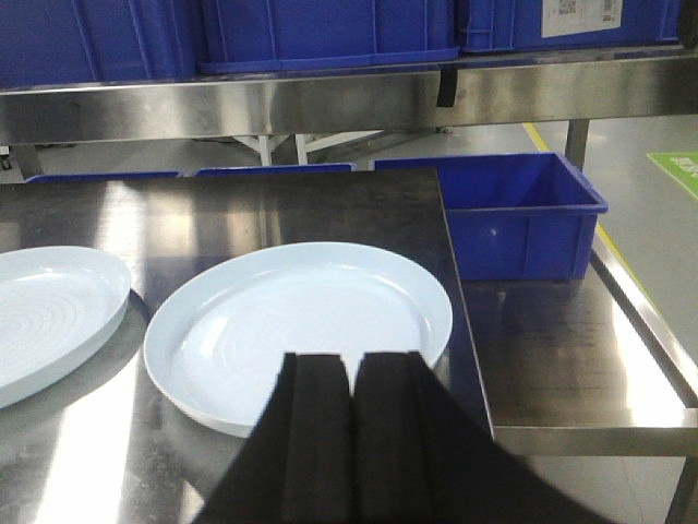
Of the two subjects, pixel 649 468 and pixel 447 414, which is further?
pixel 649 468

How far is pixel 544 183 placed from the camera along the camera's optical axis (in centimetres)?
110.6

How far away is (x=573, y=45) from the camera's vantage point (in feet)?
2.455

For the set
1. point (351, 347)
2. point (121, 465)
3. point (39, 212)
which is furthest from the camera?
point (39, 212)

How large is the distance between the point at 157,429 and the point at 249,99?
392 mm

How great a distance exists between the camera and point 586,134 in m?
1.298

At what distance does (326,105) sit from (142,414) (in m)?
0.390

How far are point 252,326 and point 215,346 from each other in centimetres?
2.7

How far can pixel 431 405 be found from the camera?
0.307ft

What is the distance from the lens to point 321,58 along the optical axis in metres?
0.730

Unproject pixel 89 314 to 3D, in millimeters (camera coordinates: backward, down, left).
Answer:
(-383, 51, 183)

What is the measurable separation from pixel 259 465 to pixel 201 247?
40.4 cm

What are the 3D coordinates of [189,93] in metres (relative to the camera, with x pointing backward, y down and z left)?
(-0.585, -0.162, 0.173)

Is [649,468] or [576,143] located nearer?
[649,468]

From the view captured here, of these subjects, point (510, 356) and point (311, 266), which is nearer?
point (311, 266)

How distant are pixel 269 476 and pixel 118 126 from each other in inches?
23.86

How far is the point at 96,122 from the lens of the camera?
23.93 inches

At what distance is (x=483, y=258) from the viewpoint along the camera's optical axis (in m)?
0.935

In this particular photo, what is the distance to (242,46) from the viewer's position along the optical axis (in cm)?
73.5

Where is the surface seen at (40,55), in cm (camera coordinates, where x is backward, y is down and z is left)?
(-65.5, -22.6, 37.2)

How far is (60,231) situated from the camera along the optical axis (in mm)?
514

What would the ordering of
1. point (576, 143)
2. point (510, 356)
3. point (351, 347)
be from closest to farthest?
point (351, 347) < point (510, 356) < point (576, 143)

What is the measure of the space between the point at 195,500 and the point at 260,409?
56 millimetres
